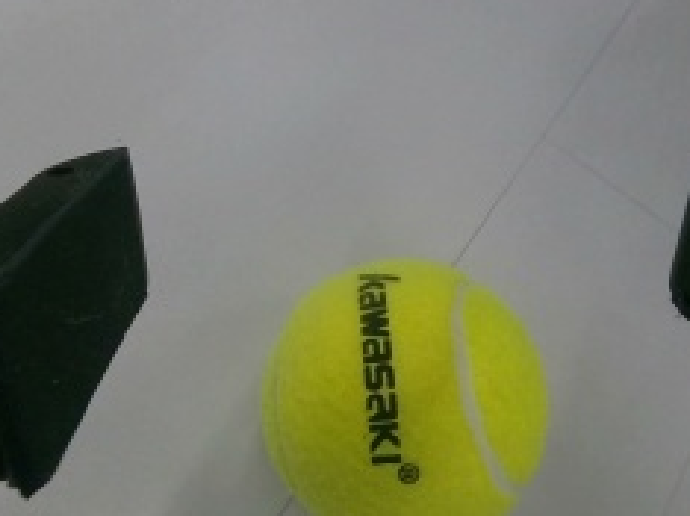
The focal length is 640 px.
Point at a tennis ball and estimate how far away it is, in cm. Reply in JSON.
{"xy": [405, 387], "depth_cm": 12.3}
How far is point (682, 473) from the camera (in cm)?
19.3
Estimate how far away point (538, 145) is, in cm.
22.9
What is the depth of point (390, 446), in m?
0.12
